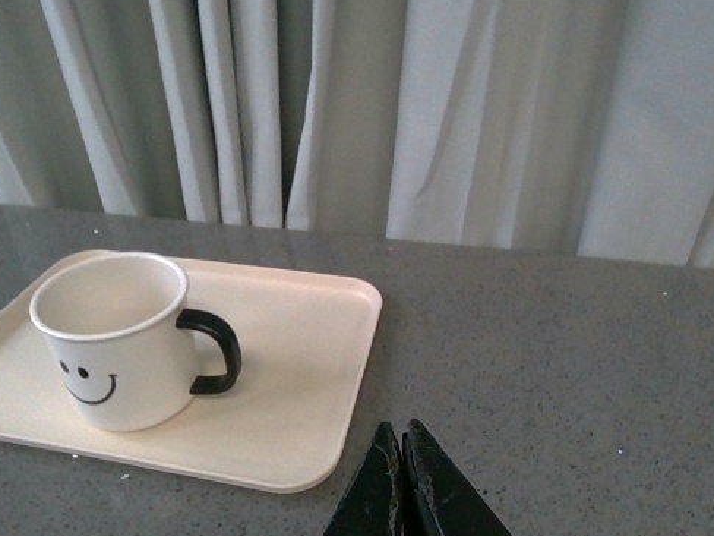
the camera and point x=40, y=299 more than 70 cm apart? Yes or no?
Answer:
No
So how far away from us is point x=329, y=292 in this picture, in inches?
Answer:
21 in
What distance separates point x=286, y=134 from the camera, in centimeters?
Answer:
57 cm
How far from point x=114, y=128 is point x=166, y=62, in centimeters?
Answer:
11 cm
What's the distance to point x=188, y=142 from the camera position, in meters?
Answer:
0.57 m
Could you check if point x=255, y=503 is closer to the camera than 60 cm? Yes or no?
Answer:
Yes
